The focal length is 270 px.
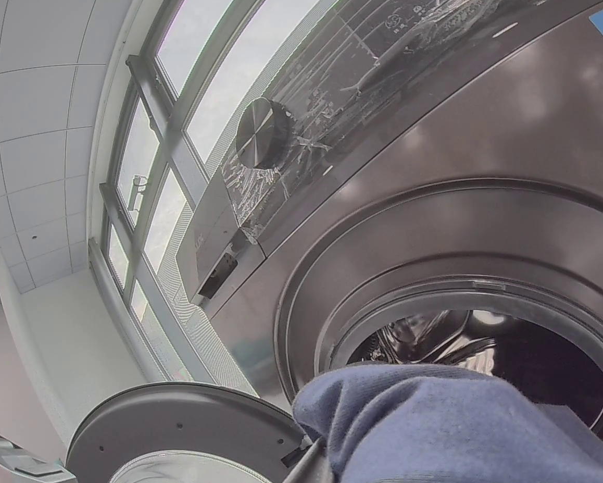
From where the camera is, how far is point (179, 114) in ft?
5.533

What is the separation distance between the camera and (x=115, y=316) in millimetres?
3357

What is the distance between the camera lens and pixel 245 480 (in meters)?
0.255

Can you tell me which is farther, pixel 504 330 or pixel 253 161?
pixel 504 330

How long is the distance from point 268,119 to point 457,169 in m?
0.147

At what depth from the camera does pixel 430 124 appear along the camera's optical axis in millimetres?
150

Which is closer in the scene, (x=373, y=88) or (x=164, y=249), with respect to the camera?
(x=373, y=88)

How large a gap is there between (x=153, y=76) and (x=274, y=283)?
2.257 meters

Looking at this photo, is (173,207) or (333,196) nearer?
(333,196)

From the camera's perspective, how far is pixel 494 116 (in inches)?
4.92

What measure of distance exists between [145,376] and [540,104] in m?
4.317

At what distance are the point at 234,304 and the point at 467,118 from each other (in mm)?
312

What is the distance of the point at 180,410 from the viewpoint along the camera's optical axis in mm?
282

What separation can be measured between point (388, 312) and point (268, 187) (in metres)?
0.146

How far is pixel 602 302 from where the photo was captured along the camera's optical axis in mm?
101

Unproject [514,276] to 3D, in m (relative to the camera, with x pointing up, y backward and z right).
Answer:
(-0.018, -0.140, 0.136)

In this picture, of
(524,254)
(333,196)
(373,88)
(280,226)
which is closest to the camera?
(524,254)

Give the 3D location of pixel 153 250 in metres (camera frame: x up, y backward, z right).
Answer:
(-0.049, -2.503, -1.417)

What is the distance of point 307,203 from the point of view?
8.77 inches

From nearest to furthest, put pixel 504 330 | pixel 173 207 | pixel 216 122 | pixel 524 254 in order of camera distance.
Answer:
pixel 524 254, pixel 504 330, pixel 216 122, pixel 173 207

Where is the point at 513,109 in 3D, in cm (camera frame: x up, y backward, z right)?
(8.0, -11.7, 11.2)

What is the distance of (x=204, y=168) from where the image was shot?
65.84 inches

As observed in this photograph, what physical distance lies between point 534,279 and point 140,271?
3.146 meters
